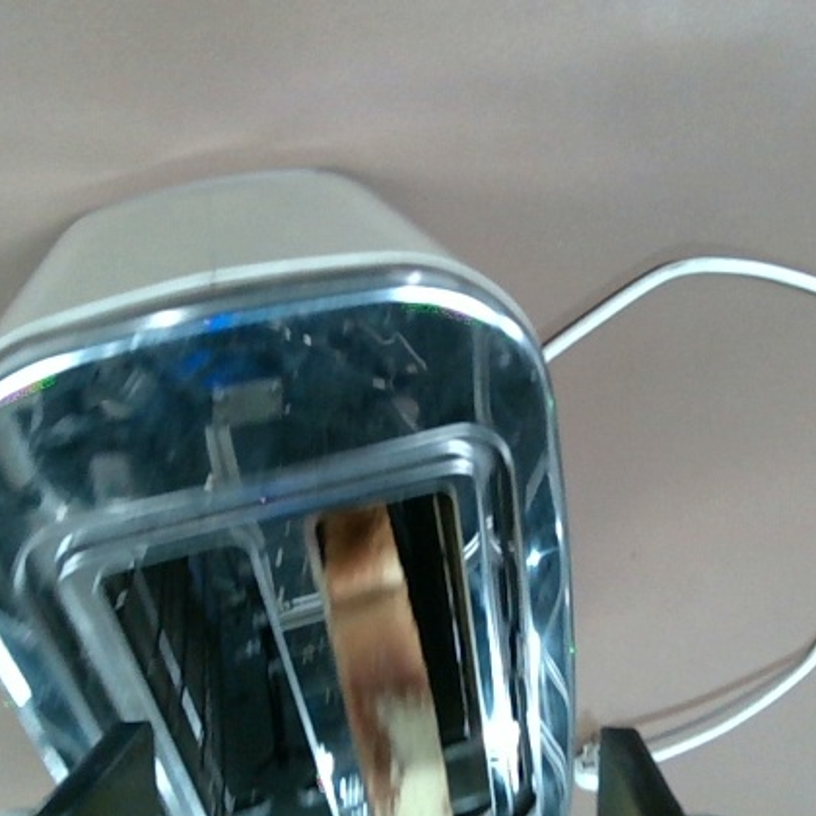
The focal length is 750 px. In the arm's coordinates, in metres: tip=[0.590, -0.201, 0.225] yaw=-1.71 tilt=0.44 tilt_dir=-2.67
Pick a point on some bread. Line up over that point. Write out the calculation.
Bread: at (381, 702)
Spot straight below the gripper: (360, 660)
Offset right in the image ≈ 0.004 m
Offset up in the image ≈ -0.014 m
Image right, in the arm's axes = (cos(yaw), sin(yaw)) = (cos(-1.71), sin(-1.71)) = (-0.139, -0.990)
Image up, in the arm's axes = (-sin(yaw), cos(yaw)) = (0.990, -0.139)
Move = offset right · image right + offset up · image up = 0.004 · (-0.139, -0.990) + (-0.014) · (0.990, -0.139) = (-0.014, -0.002) m
New position = tip + move = (0.590, -0.201) + (-0.014, -0.002) = (0.576, -0.203) m
Distance to move = √((-0.014)² + (-0.002)²) = 0.014 m
Lined up before the move (within 0.02 m)? 0.014 < 0.02, so yes
